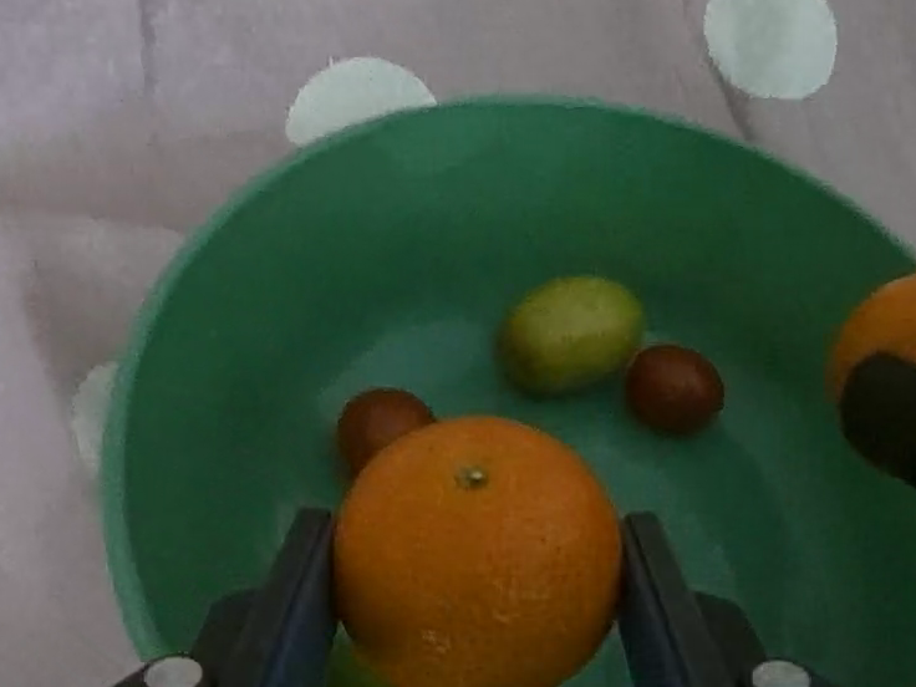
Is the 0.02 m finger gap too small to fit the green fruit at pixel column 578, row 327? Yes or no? yes
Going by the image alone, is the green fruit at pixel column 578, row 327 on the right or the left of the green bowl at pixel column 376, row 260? right
